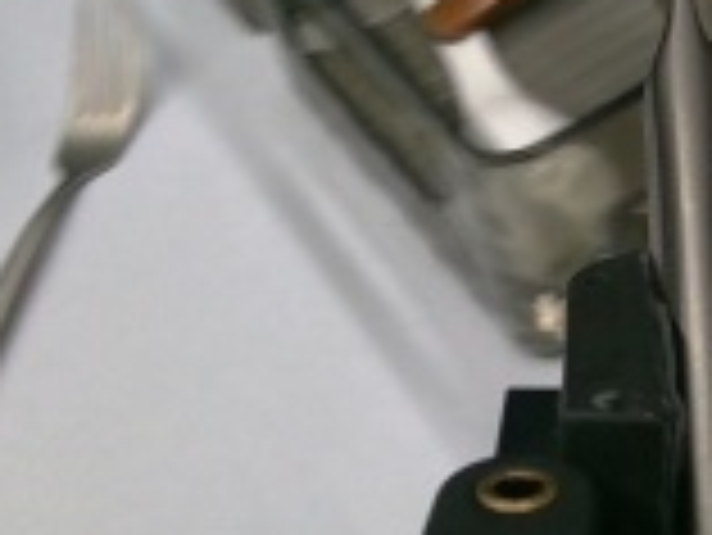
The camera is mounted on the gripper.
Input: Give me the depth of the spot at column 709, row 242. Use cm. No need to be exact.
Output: about 10cm
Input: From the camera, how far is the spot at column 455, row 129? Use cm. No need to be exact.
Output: about 20cm
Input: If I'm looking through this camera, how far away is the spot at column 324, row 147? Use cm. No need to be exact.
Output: about 32cm
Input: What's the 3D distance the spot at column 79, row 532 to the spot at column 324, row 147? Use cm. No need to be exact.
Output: about 13cm
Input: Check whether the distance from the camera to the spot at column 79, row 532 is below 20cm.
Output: no
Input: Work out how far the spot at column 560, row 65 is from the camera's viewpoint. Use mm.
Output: about 311mm
